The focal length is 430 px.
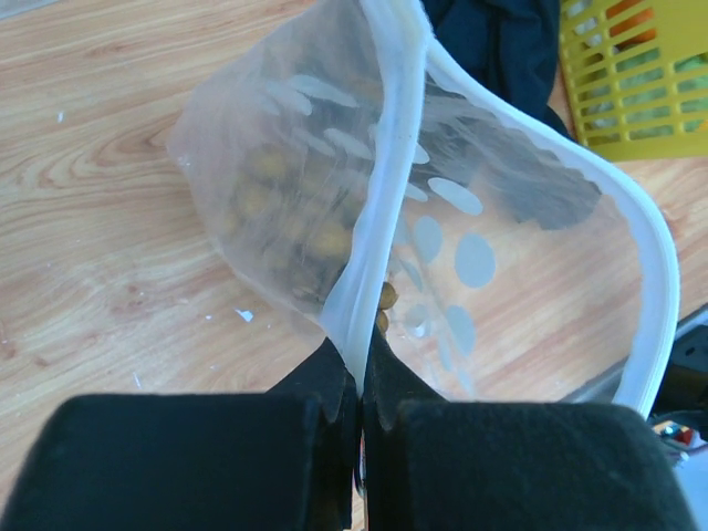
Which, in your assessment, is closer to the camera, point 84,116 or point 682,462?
point 84,116

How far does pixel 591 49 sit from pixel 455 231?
20.1 cm

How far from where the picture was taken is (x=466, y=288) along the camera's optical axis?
41.1 cm

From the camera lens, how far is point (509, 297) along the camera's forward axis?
1.406ft

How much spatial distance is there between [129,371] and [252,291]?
108 mm

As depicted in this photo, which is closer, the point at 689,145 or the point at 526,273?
the point at 689,145

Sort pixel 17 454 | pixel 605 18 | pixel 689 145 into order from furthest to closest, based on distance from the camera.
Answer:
pixel 605 18, pixel 689 145, pixel 17 454

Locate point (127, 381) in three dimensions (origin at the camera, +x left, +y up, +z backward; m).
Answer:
(0.176, -0.084, -0.323)

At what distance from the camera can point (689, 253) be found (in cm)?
50.9

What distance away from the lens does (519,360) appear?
437mm

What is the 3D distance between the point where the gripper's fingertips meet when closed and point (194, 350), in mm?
232

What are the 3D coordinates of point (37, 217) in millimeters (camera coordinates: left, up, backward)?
(226, 36, -298)

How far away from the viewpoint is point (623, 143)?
1.255 feet

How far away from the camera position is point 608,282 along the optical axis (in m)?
0.470

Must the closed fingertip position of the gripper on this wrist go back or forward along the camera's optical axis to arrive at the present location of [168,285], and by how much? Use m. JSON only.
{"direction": "forward", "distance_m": 0.178}

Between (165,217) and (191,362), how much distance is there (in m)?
0.114

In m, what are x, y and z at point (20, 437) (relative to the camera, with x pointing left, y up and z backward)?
(0.241, -0.119, -0.302)

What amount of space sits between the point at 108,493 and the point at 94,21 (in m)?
0.373

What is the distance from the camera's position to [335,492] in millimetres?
61

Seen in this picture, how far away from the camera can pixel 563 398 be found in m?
0.460

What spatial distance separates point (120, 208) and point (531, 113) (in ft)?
1.087

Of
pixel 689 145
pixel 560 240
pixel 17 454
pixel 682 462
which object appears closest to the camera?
pixel 17 454

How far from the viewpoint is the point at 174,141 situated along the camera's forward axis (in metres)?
0.323

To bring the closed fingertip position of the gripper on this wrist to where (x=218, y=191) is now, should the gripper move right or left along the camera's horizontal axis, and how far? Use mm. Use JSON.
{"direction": "left", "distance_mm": 105}

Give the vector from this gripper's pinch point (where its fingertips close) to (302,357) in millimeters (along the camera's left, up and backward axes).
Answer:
(48, -56, -216)

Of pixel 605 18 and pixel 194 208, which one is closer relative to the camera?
pixel 194 208

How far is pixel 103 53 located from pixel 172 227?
13.0cm
